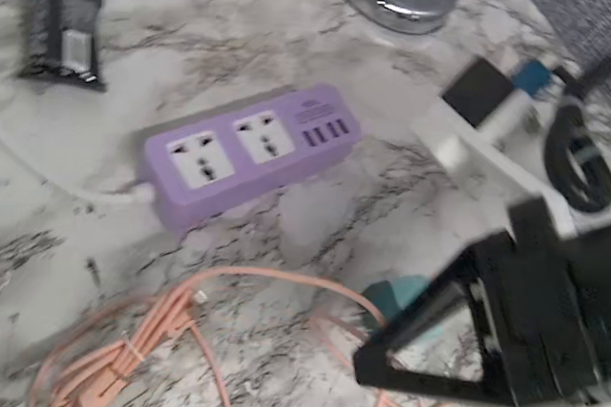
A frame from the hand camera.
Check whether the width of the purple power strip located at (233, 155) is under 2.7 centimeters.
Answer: Nope
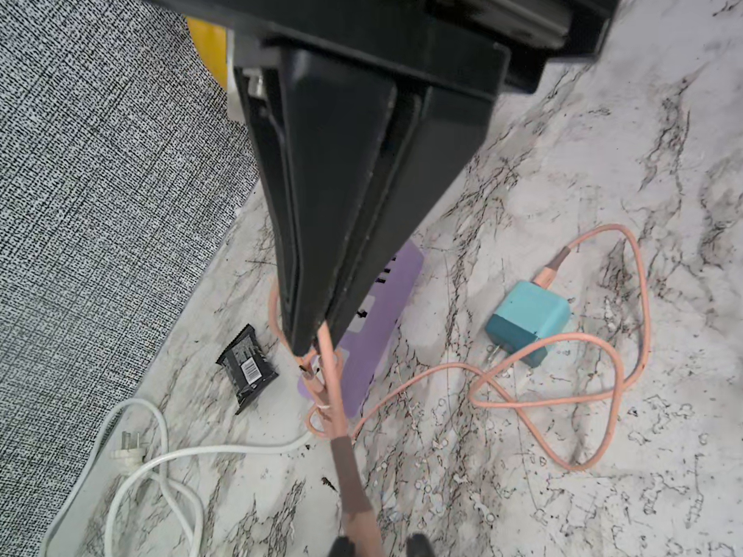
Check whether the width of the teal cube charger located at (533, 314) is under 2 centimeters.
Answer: Nope
